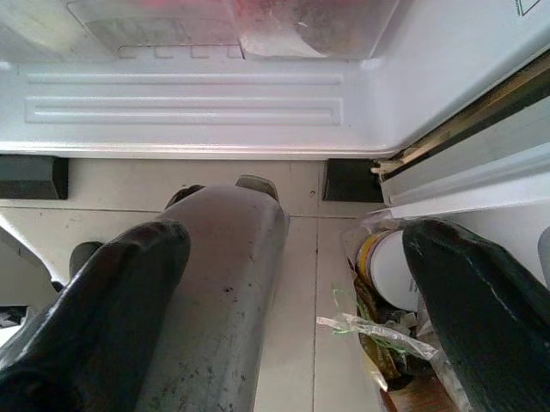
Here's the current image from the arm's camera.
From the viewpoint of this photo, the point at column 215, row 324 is 4 inches away.
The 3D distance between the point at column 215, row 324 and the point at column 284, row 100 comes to 14 inches.
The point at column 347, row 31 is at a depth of 15 inches.
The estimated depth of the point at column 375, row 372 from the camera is 13 inches.
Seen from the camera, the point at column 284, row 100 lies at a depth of 16 inches.
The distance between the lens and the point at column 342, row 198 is 21 inches.
